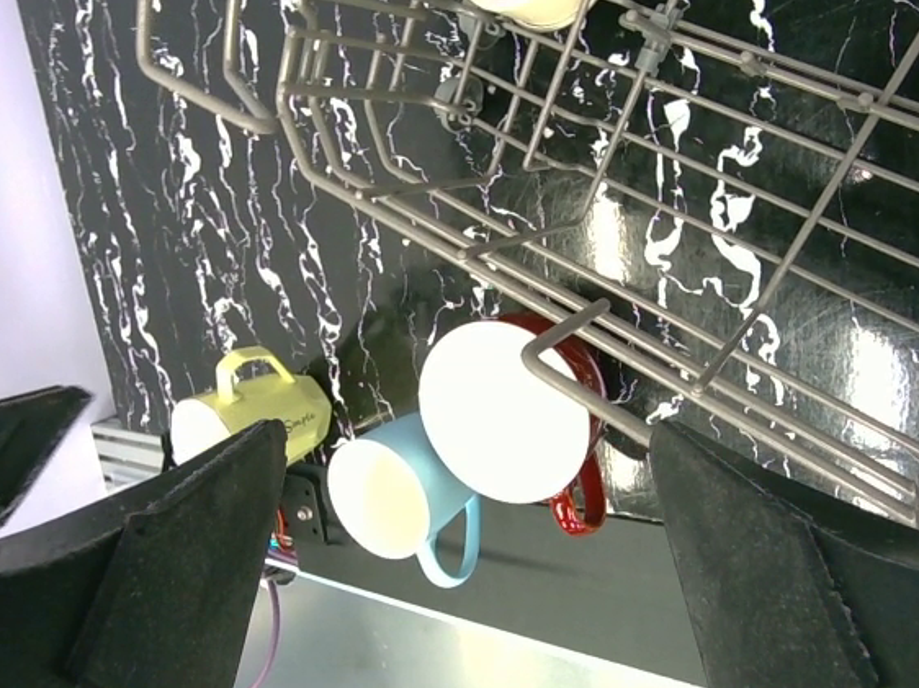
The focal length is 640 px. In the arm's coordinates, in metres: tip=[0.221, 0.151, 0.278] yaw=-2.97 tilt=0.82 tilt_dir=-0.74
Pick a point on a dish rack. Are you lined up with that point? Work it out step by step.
Dish rack: at (586, 319)
Going straight down, the gripper lands at: (571, 373)
Gap right in the picture: about -0.017 m (measured parallel to the ground, though from here the point appears right of the landing spot)
Gap up in the picture: about 0.006 m
Picture right, in the arm's axes = (cos(yaw), sin(yaw)) = (cos(-2.97), sin(-2.97)) = (-0.985, -0.171)
Picture up, in the arm's axes = (-sin(yaw), cos(yaw)) = (0.171, -0.985)
Move = gap right * picture right + gap up * picture up = -0.017 * (-0.985, -0.171) + 0.006 * (0.171, -0.985) = (0.018, -0.003) m
New position = tip + move = (0.221, 0.151) + (0.018, -0.003) = (0.239, 0.148) m
Distance to move = sqrt(0.018^2 + (-0.003)^2) = 0.018 m
Lined up (within 0.02 m)? 0.018 < 0.02, so yes
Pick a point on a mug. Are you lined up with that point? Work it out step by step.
Mug: at (393, 489)
Going straight down, the gripper lands at: (571, 373)
Gap right in the picture: about -0.186 m
Gap up in the picture: about -0.144 m
Picture right, in the arm's axes = (cos(yaw), sin(yaw)) = (cos(-2.97), sin(-2.97)) = (-0.985, -0.171)
Picture up, in the arm's axes = (-sin(yaw), cos(yaw)) = (0.171, -0.985)
Move = gap right * picture right + gap up * picture up = -0.186 * (-0.985, -0.171) + (-0.144) * (0.171, -0.985) = (0.159, 0.174) m
New position = tip + move = (0.221, 0.151) + (0.159, 0.174) = (0.380, 0.325) m
Distance to move = sqrt(0.159^2 + 0.174^2) = 0.236 m
Lined up (within 0.02 m)? 0.236 >= 0.02, so no
